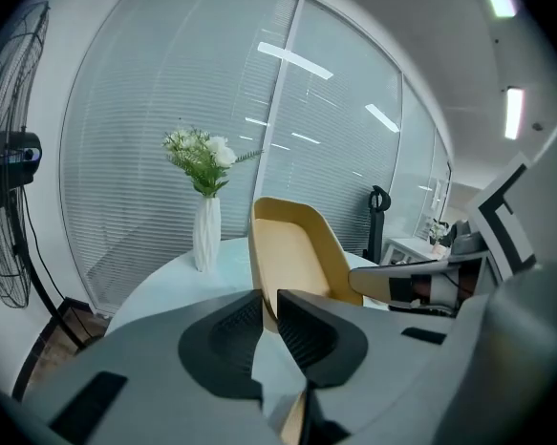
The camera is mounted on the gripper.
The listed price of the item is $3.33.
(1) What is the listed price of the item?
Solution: $3.33
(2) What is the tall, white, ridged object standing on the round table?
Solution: A vase
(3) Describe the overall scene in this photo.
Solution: A black two-fingered gripper is at a tan, shallow tray in front of a round white table with a white vase of flowers. Behind the table are curved-looking glass panels with blinds, and bright ceiling lights show at the upper right. Part of some white equipment with black markings is visible on the right.
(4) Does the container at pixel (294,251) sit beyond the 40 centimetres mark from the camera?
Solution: no
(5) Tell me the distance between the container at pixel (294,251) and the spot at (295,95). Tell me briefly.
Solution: Just about 76.7 centimetres.
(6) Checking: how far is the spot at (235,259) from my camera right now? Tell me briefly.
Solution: It's roughly 47.6 centimetres from the lens.
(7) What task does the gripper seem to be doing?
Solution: Handling a yellowish tray
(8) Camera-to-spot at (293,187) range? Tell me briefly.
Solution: About 73.9 centimetres from the camera.
